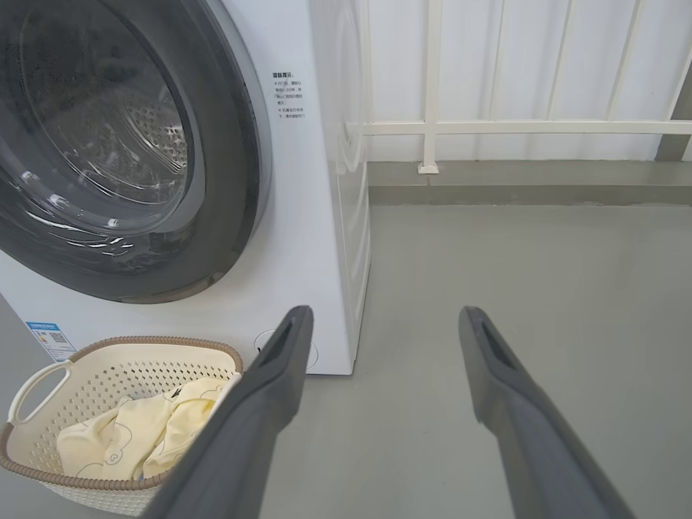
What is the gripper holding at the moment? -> Nothing, it is empty.
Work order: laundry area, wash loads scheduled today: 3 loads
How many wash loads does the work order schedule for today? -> 3 loads
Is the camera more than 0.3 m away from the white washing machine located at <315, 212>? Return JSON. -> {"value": true}
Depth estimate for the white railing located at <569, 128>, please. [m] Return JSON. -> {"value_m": 1.109}
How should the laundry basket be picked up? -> Grip it by its handle or rim and keep it level so nothing falls out.
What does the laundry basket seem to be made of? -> It seems to be made of plastic.
